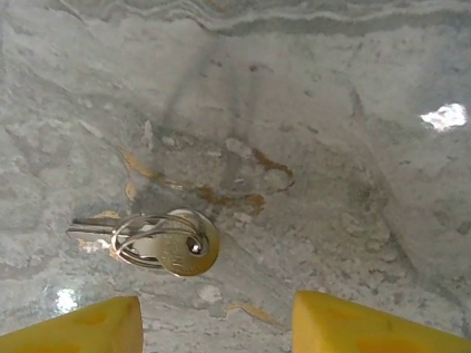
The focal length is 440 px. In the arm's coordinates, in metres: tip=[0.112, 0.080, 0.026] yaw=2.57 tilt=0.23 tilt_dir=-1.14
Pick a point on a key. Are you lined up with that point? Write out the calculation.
Key: at (168, 242)
Where the gripper would land: (232, 264)
Error right in the picture ≈ -0.015 m
Error up in the picture ≈ 0.007 m
Picture right, in the arm's axes = (cos(yaw), sin(yaw)) = (cos(2.57), sin(2.57)) = (-0.841, 0.541)
Picture up, in the arm's axes = (-sin(yaw), cos(yaw)) = (-0.541, -0.841)
Move = error right × picture right + error up × picture up = -0.015 × (-0.841, 0.541) + 0.007 × (-0.541, -0.841) = (0.009, -0.014) m
New position = tip + move = (0.112, 0.080) + (0.009, -0.014) = (0.121, 0.066) m
Length of the move = √(0.009² + (-0.014)²) = 0.017 m
Lined up (within 0.02 m)? 0.017 < 0.02, so yes
